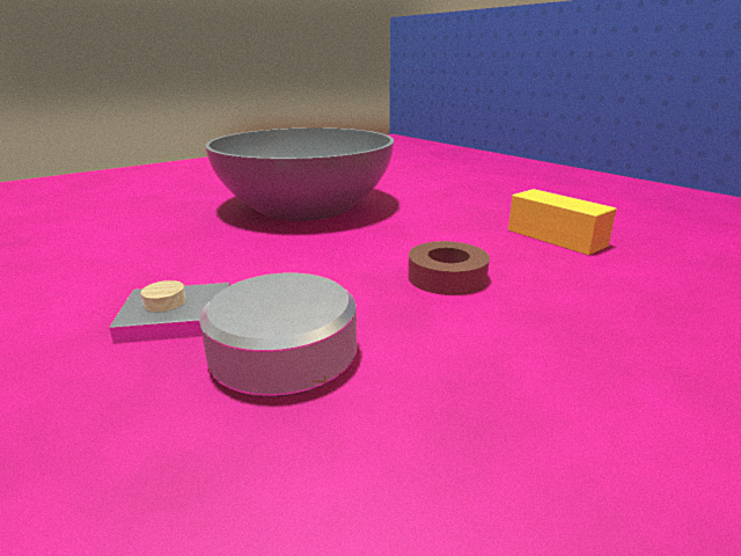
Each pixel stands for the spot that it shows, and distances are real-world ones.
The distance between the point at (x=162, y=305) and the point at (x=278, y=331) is 109 mm.
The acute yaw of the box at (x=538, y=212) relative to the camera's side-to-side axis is 52 deg.
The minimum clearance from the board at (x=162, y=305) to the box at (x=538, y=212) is 275 mm.
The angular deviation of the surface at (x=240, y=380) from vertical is 0 deg.
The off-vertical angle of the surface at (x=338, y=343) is 0 deg.
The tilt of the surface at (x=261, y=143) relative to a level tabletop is 78 deg.
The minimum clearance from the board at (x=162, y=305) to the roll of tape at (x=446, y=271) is 133 mm.
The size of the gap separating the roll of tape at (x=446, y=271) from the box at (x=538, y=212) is 97 mm.
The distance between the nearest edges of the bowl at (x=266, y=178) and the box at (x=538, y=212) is 131 mm.
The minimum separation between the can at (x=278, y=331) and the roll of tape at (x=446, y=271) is 80 mm.
